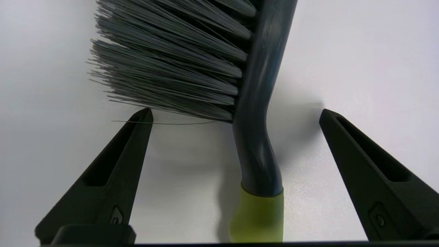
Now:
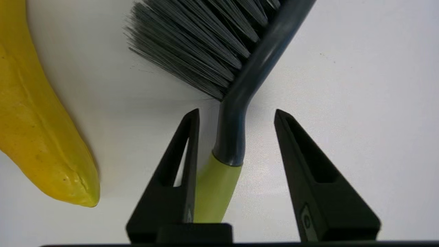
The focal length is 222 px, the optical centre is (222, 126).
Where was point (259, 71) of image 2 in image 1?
moved
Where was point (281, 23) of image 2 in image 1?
moved
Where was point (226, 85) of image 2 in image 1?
moved
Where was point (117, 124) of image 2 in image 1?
out of view
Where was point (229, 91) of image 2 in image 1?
moved
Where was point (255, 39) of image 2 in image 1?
moved
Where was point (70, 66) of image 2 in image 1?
out of view
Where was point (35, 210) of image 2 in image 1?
out of view
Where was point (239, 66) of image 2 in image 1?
moved
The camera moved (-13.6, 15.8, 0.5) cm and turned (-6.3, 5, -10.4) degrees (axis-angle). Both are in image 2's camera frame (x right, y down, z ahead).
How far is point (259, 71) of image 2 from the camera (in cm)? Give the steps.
In image 1: it moved, so can't triangulate
Depth by eye ≈ 13.5 cm
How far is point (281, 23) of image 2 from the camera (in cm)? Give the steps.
In image 1: it moved, so can't triangulate
Depth by eye ≈ 12.5 cm
